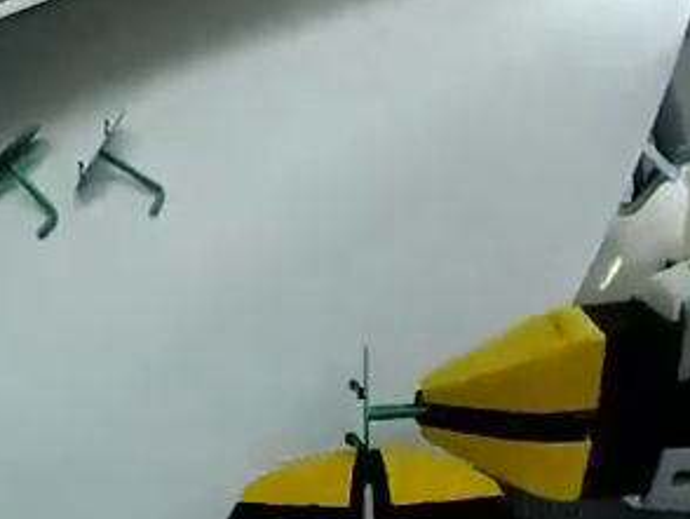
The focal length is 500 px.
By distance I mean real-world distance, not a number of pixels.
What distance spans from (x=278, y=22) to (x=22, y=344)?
249mm

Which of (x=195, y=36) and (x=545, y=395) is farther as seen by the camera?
(x=195, y=36)

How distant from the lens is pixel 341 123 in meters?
0.30

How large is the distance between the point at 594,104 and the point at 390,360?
0.40m

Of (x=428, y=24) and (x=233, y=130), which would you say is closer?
(x=233, y=130)

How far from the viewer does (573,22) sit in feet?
1.75

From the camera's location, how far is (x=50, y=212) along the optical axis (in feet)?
0.66

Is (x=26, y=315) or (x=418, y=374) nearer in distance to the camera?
(x=26, y=315)

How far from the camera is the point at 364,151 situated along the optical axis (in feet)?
0.99

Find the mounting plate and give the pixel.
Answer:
(367, 412)

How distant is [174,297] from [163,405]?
5.0 centimetres

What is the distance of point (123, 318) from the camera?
208mm

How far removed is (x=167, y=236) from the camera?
229 millimetres

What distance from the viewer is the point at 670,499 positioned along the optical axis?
112mm

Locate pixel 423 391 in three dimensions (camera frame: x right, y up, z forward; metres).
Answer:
(0.020, -0.035, 0.126)

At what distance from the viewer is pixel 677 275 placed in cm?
11.3

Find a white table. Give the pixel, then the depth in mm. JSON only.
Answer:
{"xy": [310, 179], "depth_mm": 277}

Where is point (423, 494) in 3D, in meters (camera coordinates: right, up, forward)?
(0.014, -0.045, 0.086)

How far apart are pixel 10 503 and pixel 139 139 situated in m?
0.19
